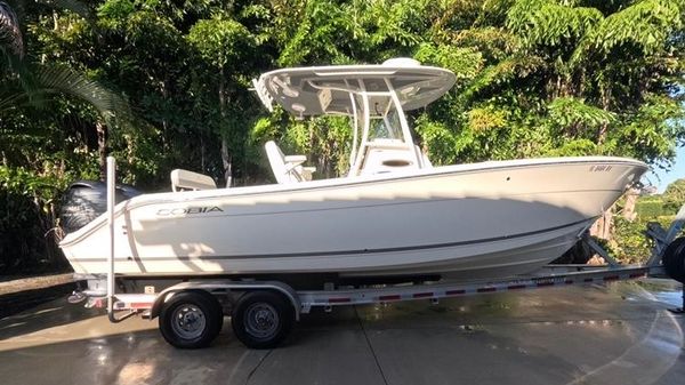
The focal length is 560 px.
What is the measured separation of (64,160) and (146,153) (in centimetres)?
165

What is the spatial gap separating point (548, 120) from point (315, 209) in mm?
6264

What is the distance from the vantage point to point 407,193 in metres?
5.58

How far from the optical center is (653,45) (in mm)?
9141

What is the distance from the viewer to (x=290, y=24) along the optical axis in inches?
399

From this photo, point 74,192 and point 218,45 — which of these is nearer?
point 74,192

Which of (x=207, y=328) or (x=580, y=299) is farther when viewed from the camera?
(x=580, y=299)

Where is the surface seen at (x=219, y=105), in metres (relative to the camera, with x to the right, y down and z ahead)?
(-2.30, -1.63, 10.52)

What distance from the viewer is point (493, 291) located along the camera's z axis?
6.13 metres

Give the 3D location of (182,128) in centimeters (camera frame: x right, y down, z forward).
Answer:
(-307, -123, 1077)

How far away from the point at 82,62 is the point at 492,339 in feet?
27.9

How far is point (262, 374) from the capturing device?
4934mm

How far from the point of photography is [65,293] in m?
9.12

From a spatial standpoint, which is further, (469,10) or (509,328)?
(469,10)

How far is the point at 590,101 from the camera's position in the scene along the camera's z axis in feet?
35.2

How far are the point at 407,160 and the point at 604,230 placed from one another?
20.9ft

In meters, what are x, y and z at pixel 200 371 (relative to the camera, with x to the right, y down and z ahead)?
(-1.28, 1.61, 5.04)

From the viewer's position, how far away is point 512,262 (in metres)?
6.12

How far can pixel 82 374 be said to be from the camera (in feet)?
16.5

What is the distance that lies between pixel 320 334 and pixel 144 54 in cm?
674

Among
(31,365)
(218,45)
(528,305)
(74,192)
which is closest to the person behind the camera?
(31,365)

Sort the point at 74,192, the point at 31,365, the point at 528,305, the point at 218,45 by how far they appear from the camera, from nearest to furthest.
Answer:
the point at 31,365 < the point at 74,192 < the point at 528,305 < the point at 218,45

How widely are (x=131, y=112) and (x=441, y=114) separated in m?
5.24
